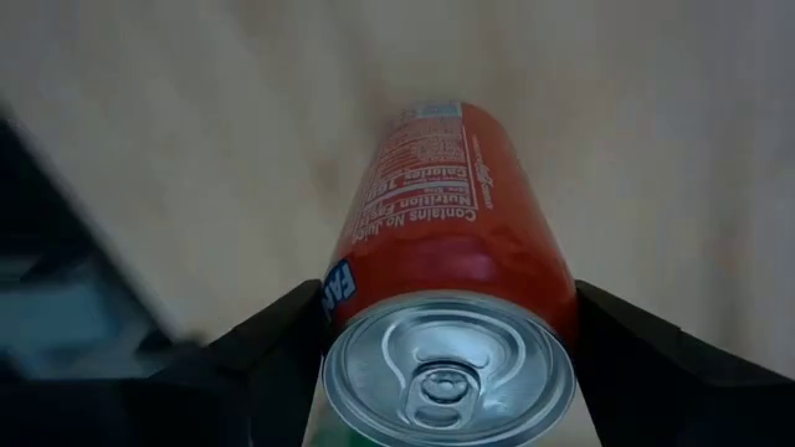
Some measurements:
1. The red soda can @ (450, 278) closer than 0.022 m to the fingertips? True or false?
False
